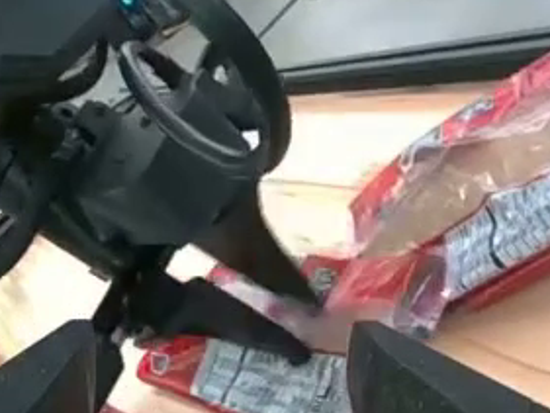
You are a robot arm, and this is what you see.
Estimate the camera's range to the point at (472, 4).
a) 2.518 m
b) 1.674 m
a
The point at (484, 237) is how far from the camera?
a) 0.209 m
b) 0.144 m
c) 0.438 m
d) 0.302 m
a
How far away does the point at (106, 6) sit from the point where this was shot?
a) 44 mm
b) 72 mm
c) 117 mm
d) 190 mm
d
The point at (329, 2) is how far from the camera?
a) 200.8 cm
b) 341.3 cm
b
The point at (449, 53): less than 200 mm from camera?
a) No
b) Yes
a
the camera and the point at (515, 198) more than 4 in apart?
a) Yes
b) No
a
